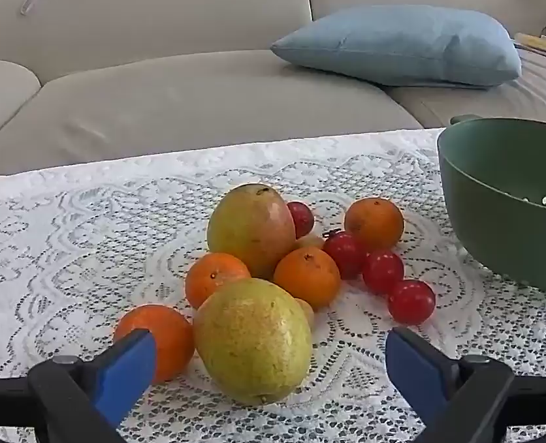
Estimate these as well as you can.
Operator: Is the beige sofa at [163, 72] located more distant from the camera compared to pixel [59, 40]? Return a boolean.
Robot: false
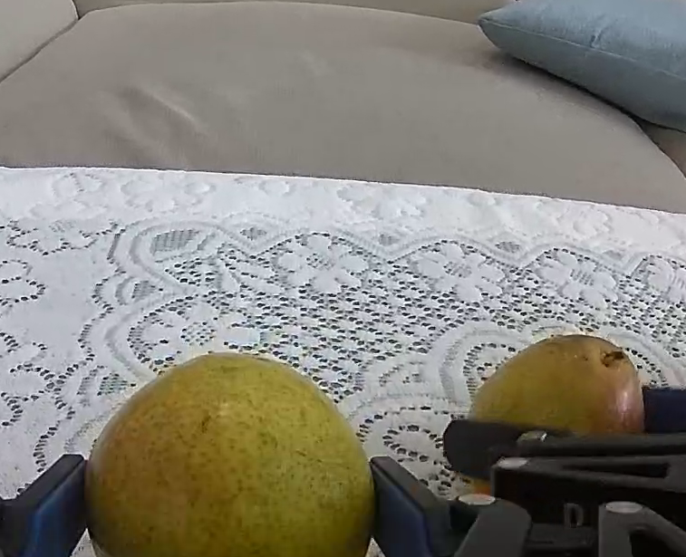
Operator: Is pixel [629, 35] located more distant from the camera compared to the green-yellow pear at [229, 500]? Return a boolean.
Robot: true
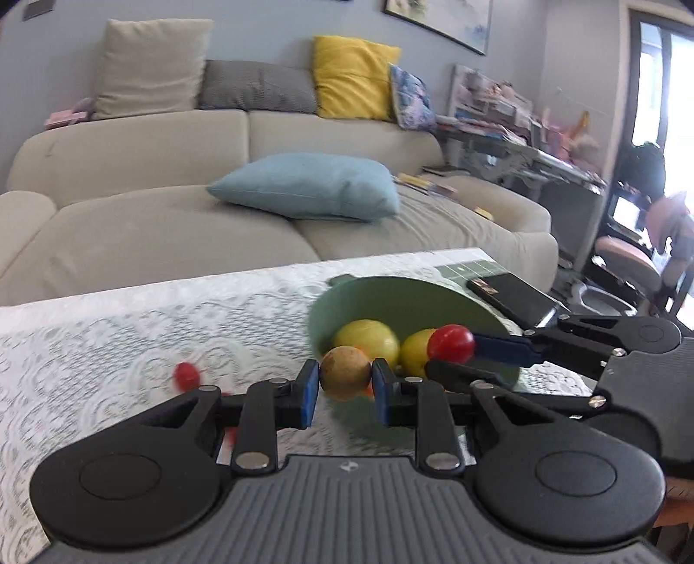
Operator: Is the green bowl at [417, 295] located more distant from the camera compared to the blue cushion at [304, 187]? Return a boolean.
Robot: false
